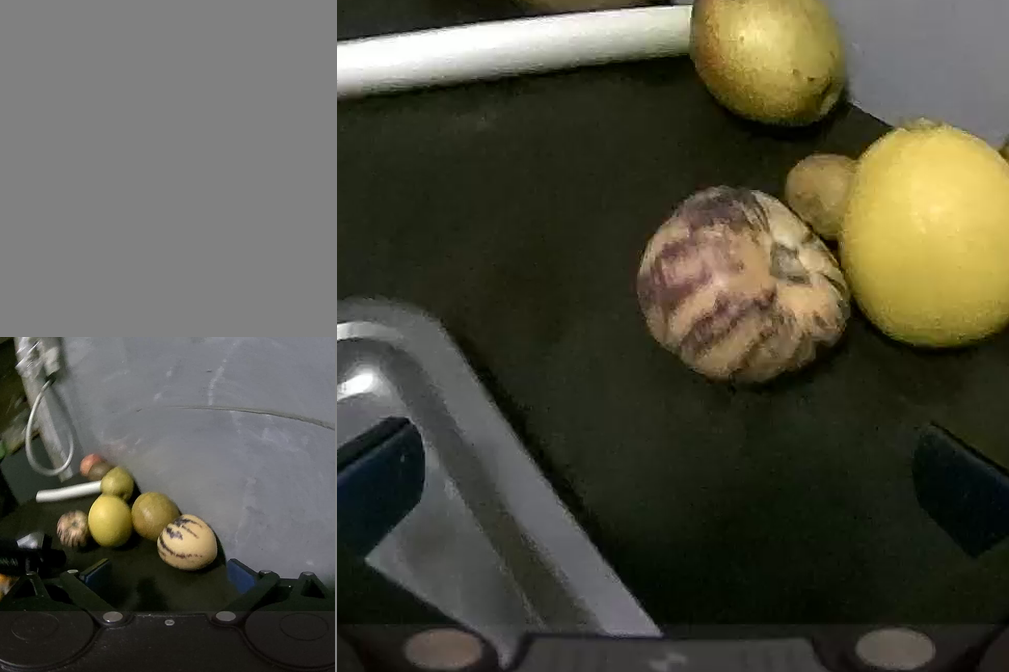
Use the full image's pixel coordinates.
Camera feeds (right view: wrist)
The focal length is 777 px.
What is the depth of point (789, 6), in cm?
24.9
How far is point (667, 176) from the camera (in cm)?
26.5
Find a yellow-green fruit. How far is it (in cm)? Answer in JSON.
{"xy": [767, 39], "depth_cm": 24.6}
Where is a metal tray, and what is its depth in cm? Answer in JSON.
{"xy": [455, 382], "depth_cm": 19.4}
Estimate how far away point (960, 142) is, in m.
0.190
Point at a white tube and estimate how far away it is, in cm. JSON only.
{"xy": [424, 61], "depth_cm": 28.1}
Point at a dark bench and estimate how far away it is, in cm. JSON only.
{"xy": [352, 247], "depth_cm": 24.6}
